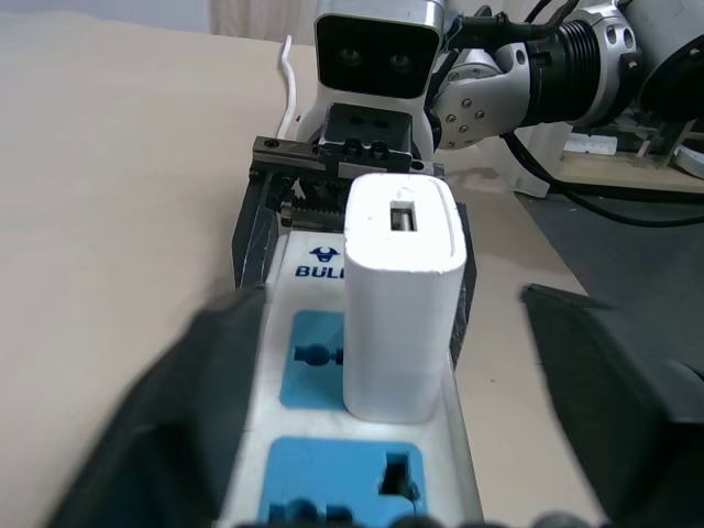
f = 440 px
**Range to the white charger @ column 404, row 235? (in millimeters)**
92 millimeters

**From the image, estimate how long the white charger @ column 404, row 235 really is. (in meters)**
0.061 meters

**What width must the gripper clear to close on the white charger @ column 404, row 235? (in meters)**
0.023 meters

